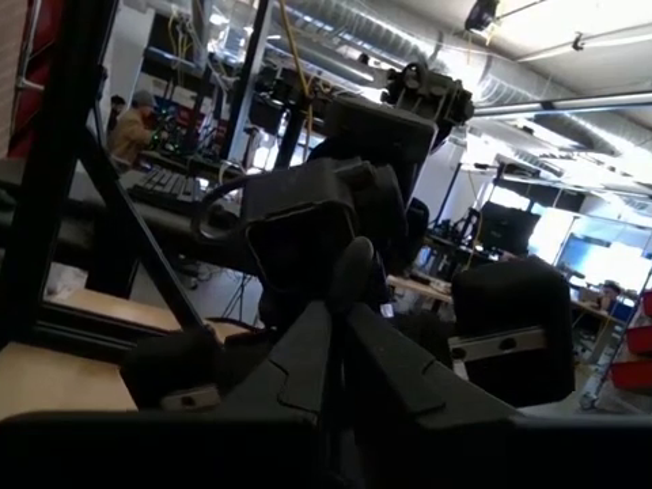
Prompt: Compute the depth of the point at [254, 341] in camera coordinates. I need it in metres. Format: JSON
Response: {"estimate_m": 0.187}

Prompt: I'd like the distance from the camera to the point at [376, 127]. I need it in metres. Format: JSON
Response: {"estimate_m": 0.240}

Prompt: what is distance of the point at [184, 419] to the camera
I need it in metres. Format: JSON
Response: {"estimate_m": 0.034}

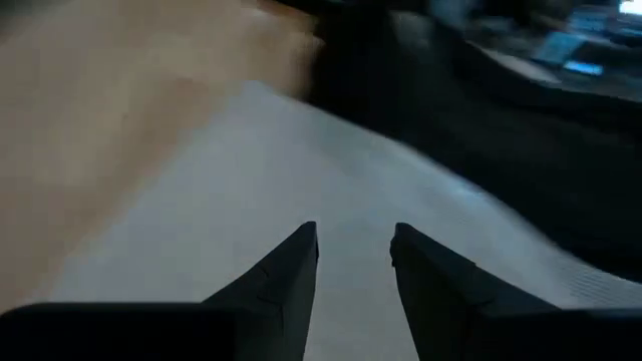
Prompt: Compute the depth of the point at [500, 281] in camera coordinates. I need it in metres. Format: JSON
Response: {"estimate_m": 0.067}

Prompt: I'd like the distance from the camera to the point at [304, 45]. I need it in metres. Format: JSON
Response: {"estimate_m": 0.393}

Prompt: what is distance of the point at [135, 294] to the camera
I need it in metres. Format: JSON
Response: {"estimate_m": 0.171}

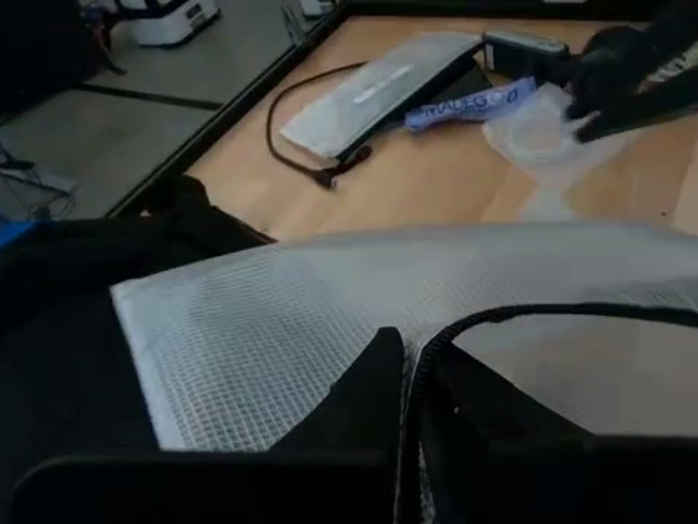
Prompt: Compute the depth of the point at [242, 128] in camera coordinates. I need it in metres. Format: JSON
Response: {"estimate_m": 0.582}

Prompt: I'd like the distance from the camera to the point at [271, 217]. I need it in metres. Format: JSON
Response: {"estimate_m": 0.460}

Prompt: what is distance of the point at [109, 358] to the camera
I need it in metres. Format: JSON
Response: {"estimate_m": 0.313}

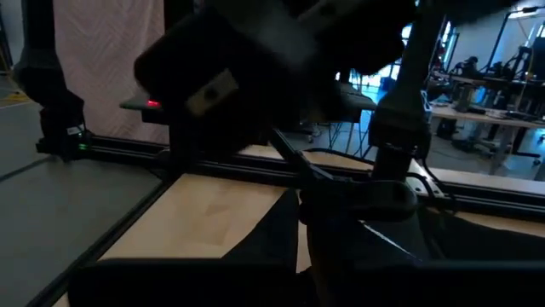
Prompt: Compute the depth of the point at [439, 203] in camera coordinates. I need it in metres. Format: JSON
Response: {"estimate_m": 0.449}

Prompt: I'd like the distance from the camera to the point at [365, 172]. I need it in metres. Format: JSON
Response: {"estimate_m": 0.514}

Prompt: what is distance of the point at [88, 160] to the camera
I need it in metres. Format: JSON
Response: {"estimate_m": 0.502}

